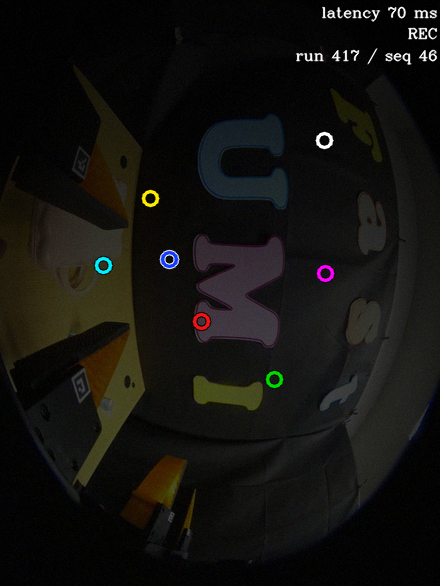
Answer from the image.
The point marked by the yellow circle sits 0.639 m from the camera.
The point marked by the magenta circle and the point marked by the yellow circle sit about 0.753 m from each other.
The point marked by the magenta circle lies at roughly 0.569 m from the camera.
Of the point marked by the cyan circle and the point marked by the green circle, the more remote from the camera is the point marked by the green circle.
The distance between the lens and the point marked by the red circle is 0.648 m.
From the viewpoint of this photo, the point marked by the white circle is 0.434 m away.
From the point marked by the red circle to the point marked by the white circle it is 0.819 m.
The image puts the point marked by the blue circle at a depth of 0.647 m.
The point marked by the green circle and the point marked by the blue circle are 0.621 m apart.
